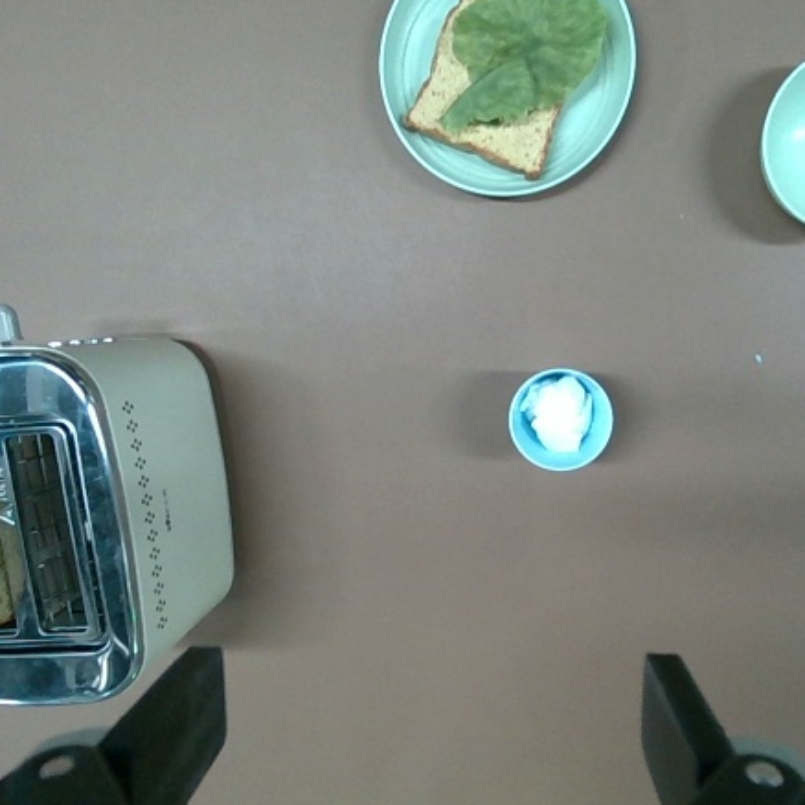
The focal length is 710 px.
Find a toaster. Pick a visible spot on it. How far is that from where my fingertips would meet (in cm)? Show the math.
Where the fingertips would meet: pixel (435, 692), depth ≈ 16.4 cm
Toaster: pixel (92, 434), depth ≈ 46.4 cm
Ahead = object depth - fingertip depth = 46.4 - 16.4 = 30.0 cm
Right of the fingertips ≈ -24.3 cm
Down from the fingertips ≈ -5.5 cm
Total distance = √(ahead² + right² + down²) = √(30.0² + (-24.3)² + (-5.5)²) = 39.0 cm
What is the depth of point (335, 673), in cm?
66.7
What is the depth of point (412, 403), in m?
0.621
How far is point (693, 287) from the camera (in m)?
0.586
